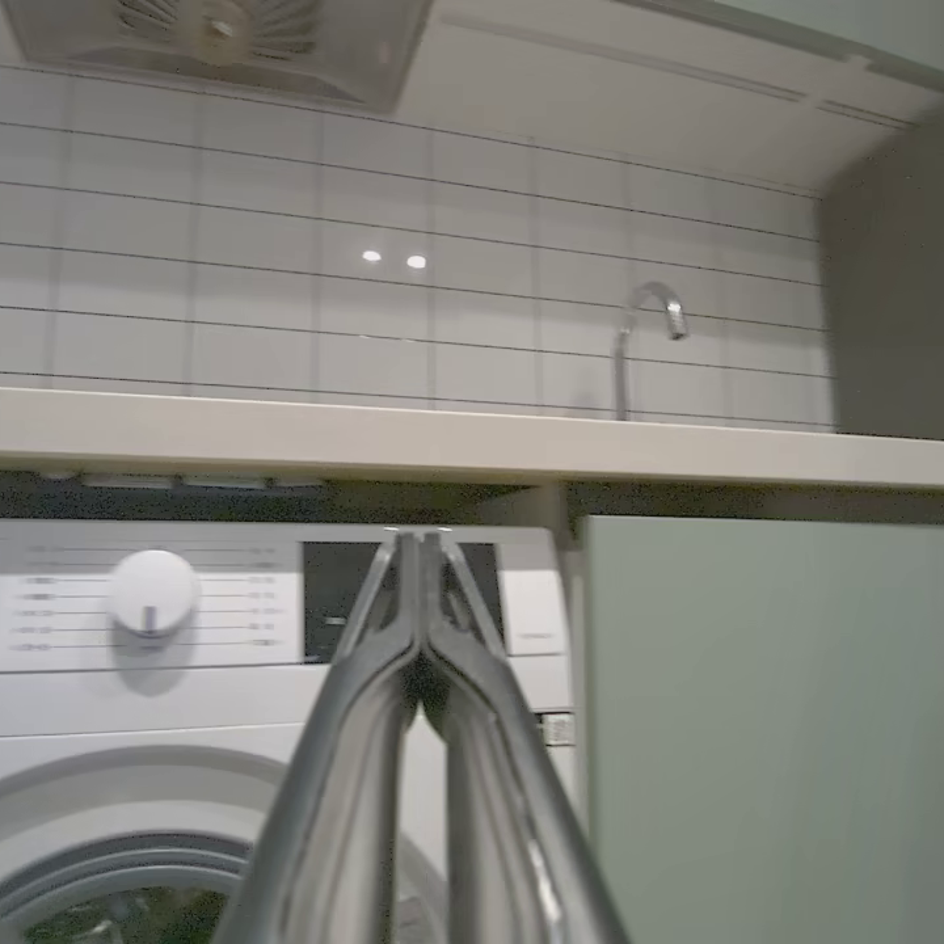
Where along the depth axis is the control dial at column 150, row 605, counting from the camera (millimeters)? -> 396 millimeters
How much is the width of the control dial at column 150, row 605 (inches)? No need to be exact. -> 2 inches
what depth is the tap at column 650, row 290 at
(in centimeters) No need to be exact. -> 101 centimeters
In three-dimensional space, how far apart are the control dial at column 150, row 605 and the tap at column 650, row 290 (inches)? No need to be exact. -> 35 inches
